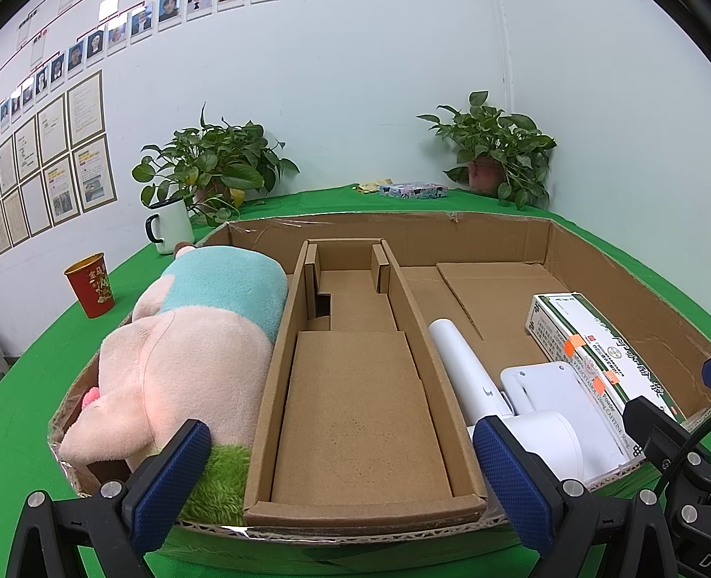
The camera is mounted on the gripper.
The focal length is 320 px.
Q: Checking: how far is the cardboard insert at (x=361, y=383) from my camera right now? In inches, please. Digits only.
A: 6.2
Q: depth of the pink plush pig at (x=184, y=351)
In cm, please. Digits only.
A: 11.7
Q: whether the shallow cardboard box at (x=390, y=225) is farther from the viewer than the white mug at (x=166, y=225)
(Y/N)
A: N.
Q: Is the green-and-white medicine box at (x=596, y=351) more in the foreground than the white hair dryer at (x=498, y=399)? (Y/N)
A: N.
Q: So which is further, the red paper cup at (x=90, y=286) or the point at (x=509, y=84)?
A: point at (x=509, y=84)
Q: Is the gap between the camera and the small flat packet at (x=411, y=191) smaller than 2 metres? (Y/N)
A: Y.
